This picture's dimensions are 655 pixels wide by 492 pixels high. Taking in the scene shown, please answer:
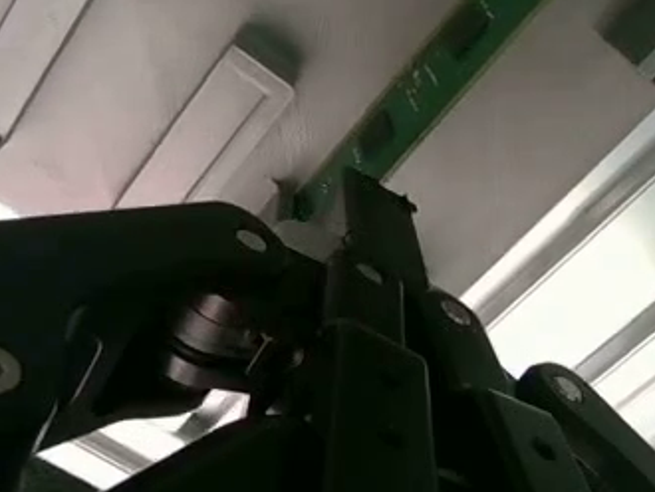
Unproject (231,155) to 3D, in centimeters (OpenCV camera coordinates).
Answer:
(-2.3, -2.1, 18.5)

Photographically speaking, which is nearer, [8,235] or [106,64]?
[8,235]

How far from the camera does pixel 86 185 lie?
19.8cm

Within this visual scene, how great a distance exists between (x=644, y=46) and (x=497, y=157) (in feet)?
0.145

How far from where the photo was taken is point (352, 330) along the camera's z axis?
10.2 centimetres

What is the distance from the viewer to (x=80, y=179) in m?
0.198

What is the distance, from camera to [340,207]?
0.504 feet

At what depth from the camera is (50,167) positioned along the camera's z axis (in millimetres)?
196

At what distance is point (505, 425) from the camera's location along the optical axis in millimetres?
97

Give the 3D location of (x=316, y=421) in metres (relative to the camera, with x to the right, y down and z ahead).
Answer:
(-0.001, 0.019, 0.087)

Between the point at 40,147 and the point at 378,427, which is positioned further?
the point at 40,147

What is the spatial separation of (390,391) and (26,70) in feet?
0.411

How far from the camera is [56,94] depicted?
7.36 inches

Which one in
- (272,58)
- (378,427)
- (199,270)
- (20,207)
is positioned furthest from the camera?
(20,207)

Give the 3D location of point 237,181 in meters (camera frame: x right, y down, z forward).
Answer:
(-0.023, -0.016, 0.199)

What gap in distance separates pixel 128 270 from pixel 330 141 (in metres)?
0.104

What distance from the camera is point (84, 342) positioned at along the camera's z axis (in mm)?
95

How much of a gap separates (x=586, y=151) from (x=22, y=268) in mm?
149

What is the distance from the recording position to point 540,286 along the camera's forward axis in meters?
0.223

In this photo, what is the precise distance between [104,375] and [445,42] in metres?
0.111

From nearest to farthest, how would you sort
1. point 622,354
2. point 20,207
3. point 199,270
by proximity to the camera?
point 199,270 < point 20,207 < point 622,354

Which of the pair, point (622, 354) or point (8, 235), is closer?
point (8, 235)
